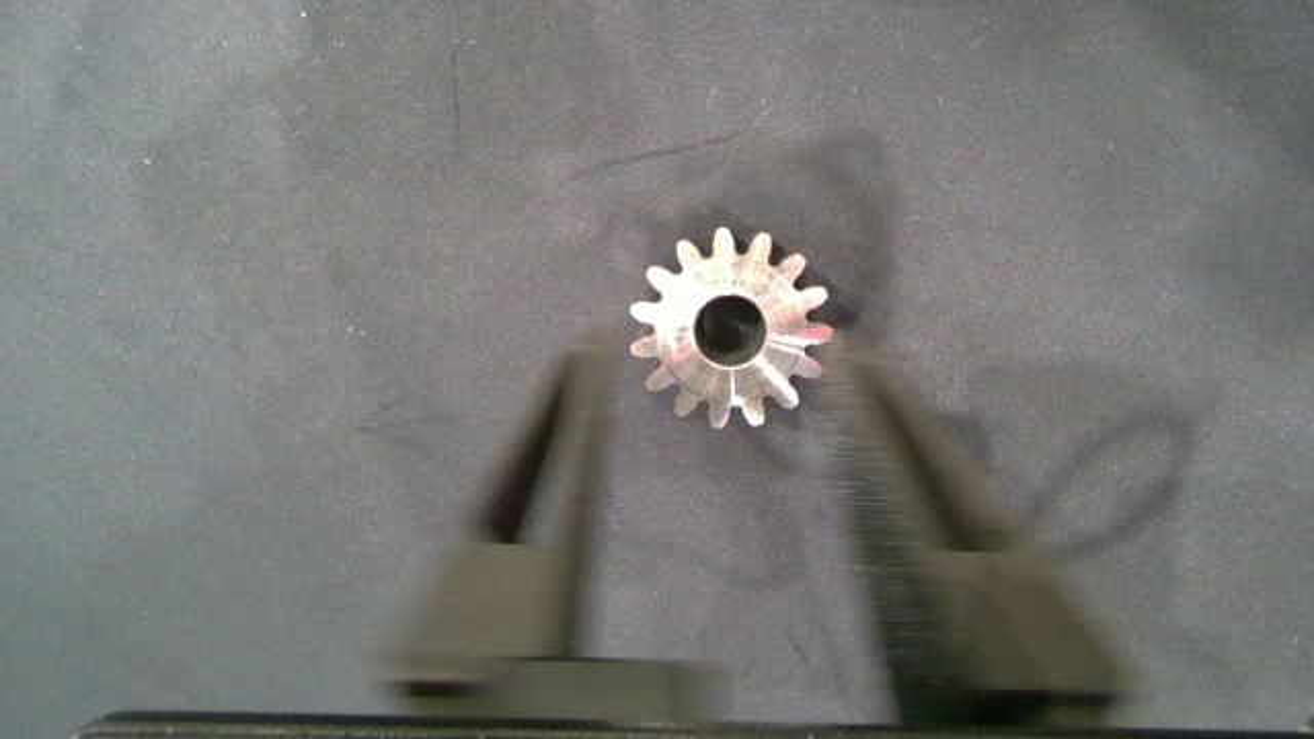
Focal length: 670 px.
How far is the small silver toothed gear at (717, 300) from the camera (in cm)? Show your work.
Actual span ≈ 3.7 cm
Endpoints: (689, 242), (765, 395)
Span in the image = √((765 - 689)² + (395 - 242)²) = 171 px
Depth = focal length · actual span / span in the image = 670 · 3.7 / 171 = 14.5 cm
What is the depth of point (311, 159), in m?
0.16
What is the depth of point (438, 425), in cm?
17.4
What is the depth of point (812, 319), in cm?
16.1
